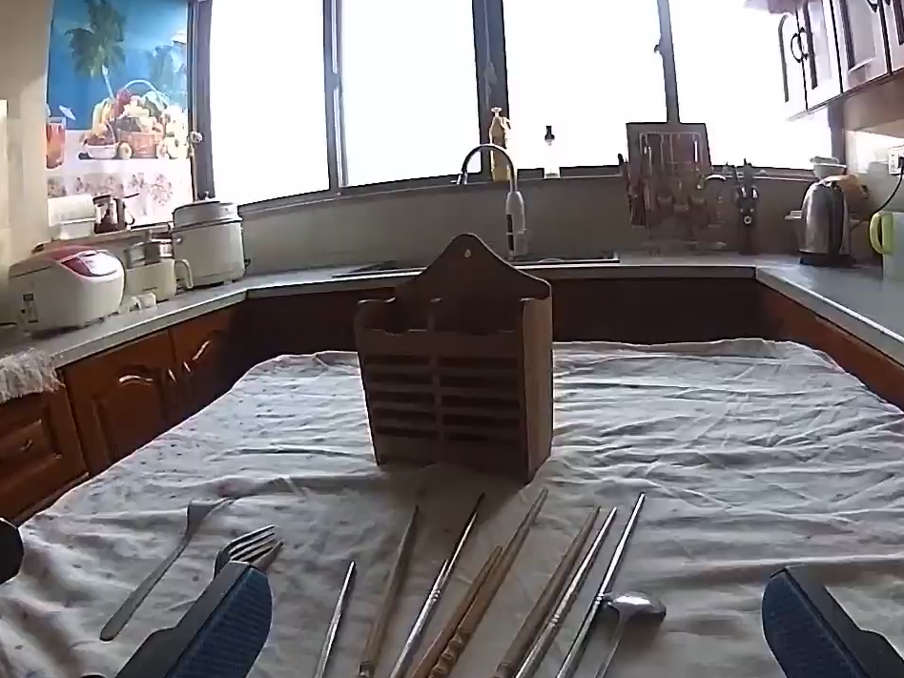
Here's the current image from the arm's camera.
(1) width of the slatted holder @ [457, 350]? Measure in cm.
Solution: 15.5cm
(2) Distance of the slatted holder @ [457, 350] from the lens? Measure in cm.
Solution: 43.7cm
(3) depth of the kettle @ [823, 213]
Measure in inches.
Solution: 52.2in
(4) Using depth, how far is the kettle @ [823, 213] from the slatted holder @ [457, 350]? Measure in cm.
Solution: 130.1cm
